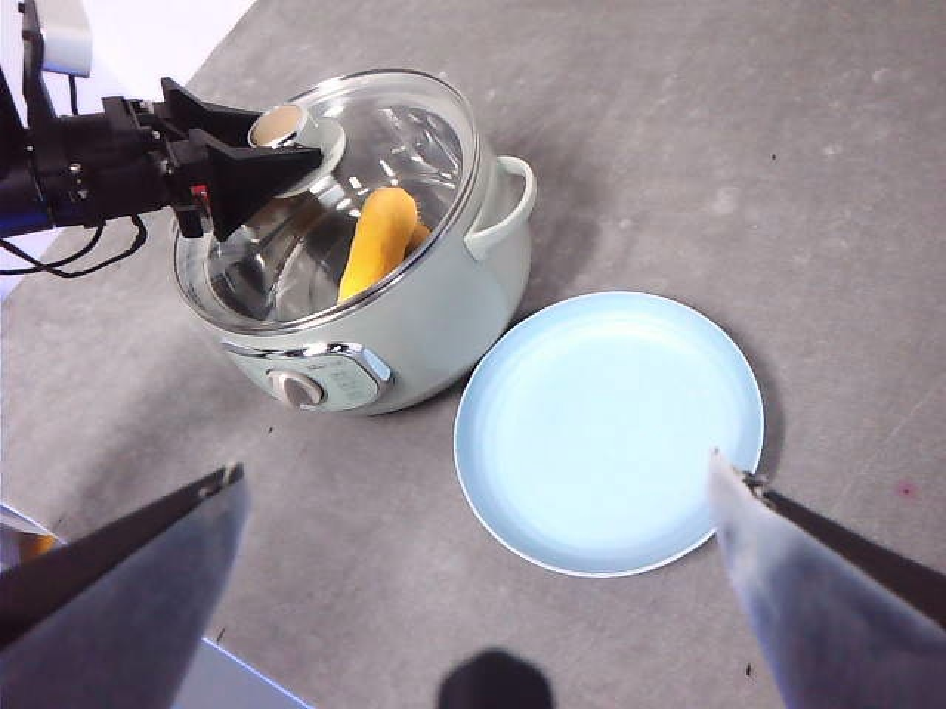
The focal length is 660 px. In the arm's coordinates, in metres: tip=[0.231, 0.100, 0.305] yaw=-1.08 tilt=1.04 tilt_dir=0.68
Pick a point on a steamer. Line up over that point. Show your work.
Steamer: pixel (401, 316)
Going straight down, the gripper lands: below the picture
Offset right in the picture: about -0.109 m
Offset up in the picture: about 0.208 m
Picture right, in the arm's axes = (cos(yaw), sin(yaw)) = (cos(-1.08), sin(-1.08)) = (0.471, -0.882)
Picture up, in the arm's axes = (-sin(yaw), cos(yaw)) = (0.882, 0.471)
Move = offset right * picture right + offset up * picture up = -0.109 * (0.471, -0.882) + 0.208 * (0.882, 0.471) = (0.132, 0.194) m
Goal = tip + move = (0.231, 0.100) + (0.132, 0.194) = (0.363, 0.294) m
Distance to move = sqrt(0.132^2 + 0.194^2) = 0.235 m
Lined up to begin with (within 0.02 m)? 0.235 >= 0.02, so no
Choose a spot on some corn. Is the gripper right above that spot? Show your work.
Corn: pixel (377, 244)
Going straight down, the gripper lands: below the picture
Offset right in the picture: about -0.145 m
Offset up in the picture: about 0.304 m
Picture right, in the arm's axes = (cos(yaw), sin(yaw)) = (cos(-1.08), sin(-1.08)) = (0.471, -0.882)
Picture up, in the arm's axes = (-sin(yaw), cos(yaw)) = (0.882, 0.471)
Move = offset right * picture right + offset up * picture up = -0.145 * (0.471, -0.882) + 0.304 * (0.882, 0.471) = (0.200, 0.271) m
Goal = tip + move = (0.231, 0.100) + (0.200, 0.271) = (0.431, 0.371) m
Distance to move = sqrt(0.200^2 + 0.271^2) = 0.337 m
Lined up (within 0.02 m)? 0.337 >= 0.02, so no
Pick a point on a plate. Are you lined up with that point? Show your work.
Plate: pixel (606, 429)
Going straight down, the gripper lands: below the picture
Offset right in the picture: about 0.001 m
Offset up in the picture: about 0.165 m
Picture right, in the arm's axes = (cos(yaw), sin(yaw)) = (cos(-1.08), sin(-1.08)) = (0.471, -0.882)
Picture up, in the arm's axes = (-sin(yaw), cos(yaw)) = (0.882, 0.471)
Move = offset right * picture right + offset up * picture up = 0.001 * (0.471, -0.882) + 0.165 * (0.882, 0.471) = (0.146, 0.077) m
Goal = tip + move = (0.231, 0.100) + (0.146, 0.077) = (0.377, 0.177) m
Distance to move = sqrt(0.146^2 + 0.077^2) = 0.165 m
Lined up (within 0.02 m)? 0.165 >= 0.02, so no
